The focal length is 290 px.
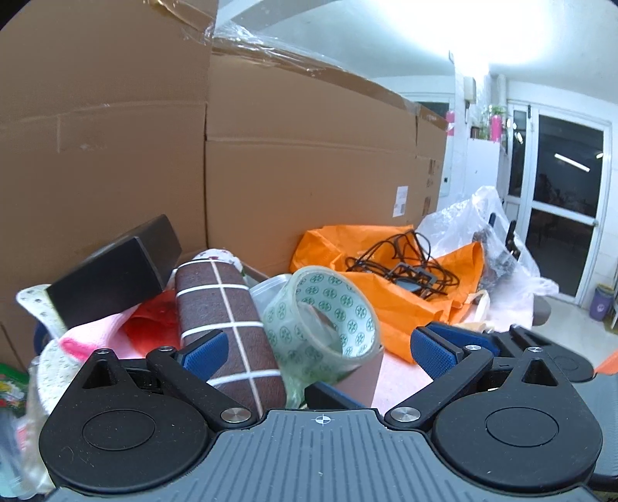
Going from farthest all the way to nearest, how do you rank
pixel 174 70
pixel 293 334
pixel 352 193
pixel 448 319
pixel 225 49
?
pixel 352 193, pixel 448 319, pixel 225 49, pixel 174 70, pixel 293 334

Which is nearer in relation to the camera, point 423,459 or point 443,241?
point 423,459

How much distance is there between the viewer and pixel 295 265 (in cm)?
53.2

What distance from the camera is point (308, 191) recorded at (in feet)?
1.726

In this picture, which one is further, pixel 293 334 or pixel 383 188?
pixel 383 188

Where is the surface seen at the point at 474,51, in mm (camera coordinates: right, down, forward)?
(993, -1352, 1283)

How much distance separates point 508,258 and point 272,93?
0.554m

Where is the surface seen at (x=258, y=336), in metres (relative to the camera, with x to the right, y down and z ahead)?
(-0.041, 0.050, 0.186)

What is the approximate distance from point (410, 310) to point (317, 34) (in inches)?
82.78

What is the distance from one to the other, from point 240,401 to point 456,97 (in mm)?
1649

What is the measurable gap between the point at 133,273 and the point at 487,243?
0.652 m

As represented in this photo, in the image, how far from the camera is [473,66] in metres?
1.211

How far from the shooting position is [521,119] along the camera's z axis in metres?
1.863

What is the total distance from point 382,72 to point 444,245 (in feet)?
8.426

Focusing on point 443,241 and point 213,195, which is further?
point 443,241

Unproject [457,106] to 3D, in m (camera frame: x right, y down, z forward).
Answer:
(0.740, -0.840, 1.272)

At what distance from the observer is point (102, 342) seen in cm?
14.1

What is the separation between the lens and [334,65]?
18.72 inches

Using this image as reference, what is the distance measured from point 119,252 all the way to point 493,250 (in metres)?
0.654

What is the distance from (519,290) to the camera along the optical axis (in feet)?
1.718

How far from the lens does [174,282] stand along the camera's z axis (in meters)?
0.215

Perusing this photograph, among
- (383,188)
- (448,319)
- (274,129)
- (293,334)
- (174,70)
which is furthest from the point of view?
(383,188)

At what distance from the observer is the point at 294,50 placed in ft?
1.314
